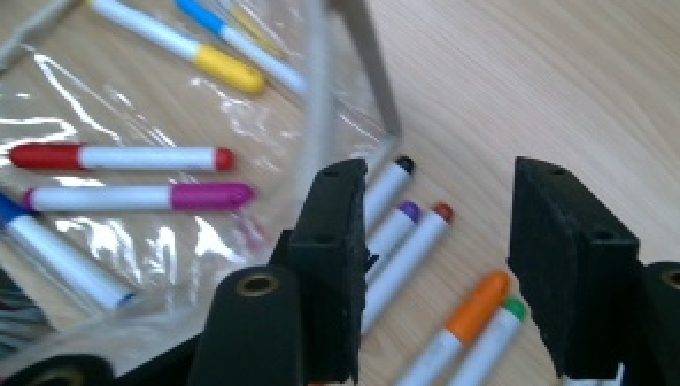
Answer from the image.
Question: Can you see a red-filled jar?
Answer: nope

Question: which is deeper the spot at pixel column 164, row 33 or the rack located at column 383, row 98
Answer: no rack visible

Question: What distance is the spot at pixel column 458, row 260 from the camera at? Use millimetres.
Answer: 299 mm

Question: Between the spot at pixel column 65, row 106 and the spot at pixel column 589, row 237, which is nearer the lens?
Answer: the spot at pixel column 589, row 237

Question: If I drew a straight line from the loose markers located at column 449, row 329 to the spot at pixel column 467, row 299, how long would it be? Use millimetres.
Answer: 20 mm

